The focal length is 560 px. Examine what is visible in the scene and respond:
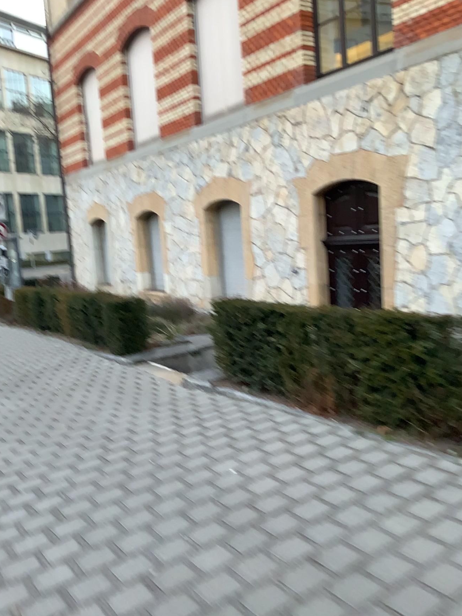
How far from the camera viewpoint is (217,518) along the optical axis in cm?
290

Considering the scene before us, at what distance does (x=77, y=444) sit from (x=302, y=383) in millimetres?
1849

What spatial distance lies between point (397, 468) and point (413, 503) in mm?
397

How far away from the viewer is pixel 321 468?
3353 millimetres

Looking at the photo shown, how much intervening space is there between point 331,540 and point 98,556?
109cm

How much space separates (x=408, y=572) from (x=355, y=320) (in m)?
2.01

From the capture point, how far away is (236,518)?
2.87 meters

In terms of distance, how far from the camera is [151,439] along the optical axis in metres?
4.23

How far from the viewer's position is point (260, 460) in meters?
3.57

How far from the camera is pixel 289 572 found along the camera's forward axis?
239 cm

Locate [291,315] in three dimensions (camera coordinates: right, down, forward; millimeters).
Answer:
(502, 57, 4630)

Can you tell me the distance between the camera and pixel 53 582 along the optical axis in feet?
8.21

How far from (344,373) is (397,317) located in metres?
0.63

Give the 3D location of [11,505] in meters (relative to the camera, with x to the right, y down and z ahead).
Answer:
(-1.31, 1.18, 3.39)

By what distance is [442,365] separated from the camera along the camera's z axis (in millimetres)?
3535

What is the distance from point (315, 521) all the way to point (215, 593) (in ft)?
2.14

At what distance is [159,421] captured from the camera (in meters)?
4.65

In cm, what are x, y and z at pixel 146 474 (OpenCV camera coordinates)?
(-54, 105, 359)
